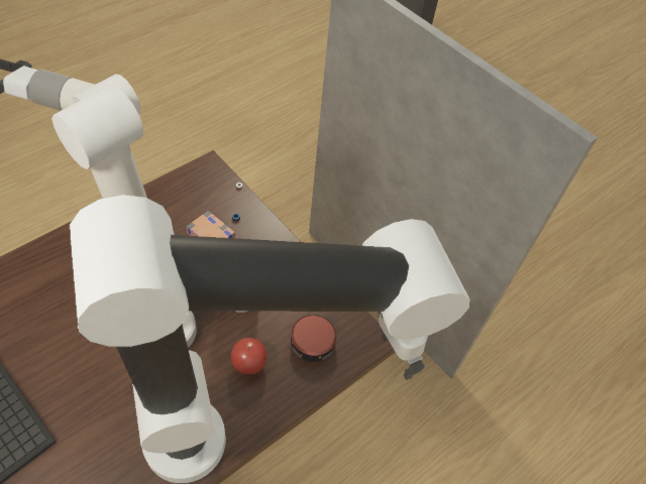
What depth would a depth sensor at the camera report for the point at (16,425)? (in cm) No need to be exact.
approximately 102 centimeters
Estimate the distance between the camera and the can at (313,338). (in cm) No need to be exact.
approximately 114 centimeters
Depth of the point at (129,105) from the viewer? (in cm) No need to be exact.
approximately 77 centimeters
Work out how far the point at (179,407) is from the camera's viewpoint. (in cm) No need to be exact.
approximately 83 centimeters
